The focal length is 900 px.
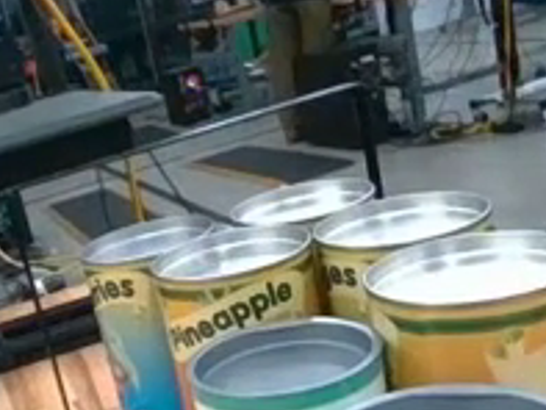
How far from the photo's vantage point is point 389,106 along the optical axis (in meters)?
4.734

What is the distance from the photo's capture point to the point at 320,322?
1.075ft

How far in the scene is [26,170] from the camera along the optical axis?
107.6 centimetres

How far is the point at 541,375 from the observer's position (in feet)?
0.974

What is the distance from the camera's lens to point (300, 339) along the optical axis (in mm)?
326

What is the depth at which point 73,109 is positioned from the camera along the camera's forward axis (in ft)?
3.905

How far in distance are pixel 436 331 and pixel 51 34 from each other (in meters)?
1.231

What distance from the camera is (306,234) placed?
39.7 cm

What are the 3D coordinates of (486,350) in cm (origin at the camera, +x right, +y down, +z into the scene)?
(6.2, 4.5, 29.3)

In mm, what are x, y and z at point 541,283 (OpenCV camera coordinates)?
(77, 25, 297)

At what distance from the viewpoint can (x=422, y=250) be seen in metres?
0.340

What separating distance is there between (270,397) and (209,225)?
0.166 meters

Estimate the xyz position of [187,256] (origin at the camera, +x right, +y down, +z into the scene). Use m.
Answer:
(-0.038, 0.022, 0.401)

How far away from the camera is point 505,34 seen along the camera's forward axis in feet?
15.132
